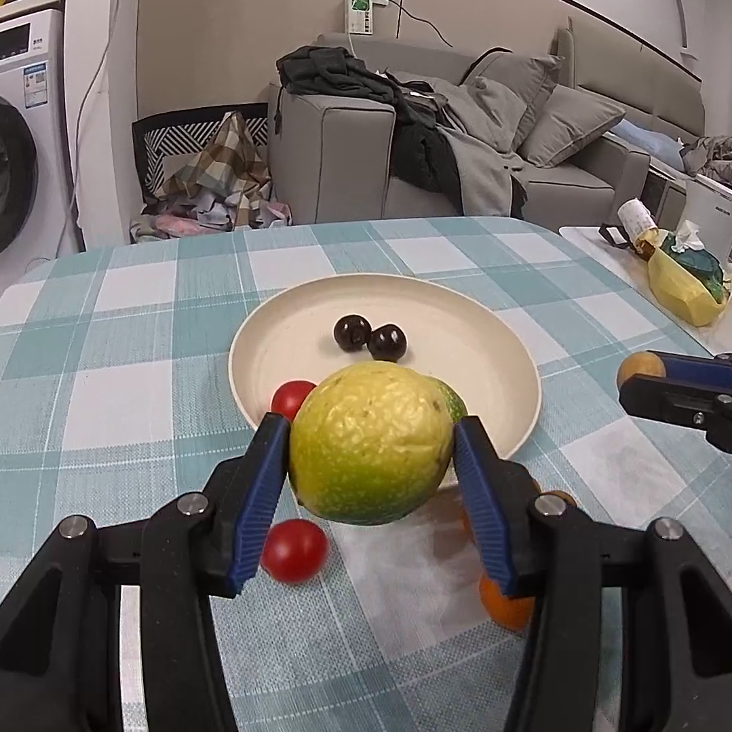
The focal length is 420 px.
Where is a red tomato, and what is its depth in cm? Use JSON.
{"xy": [294, 553], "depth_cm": 15.0}
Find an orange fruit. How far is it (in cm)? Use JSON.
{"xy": [512, 614], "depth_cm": 13.0}
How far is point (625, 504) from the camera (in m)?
0.200
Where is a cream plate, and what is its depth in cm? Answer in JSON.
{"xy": [459, 341], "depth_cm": 31.0}
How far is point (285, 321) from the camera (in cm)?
29.7
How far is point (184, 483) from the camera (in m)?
0.193
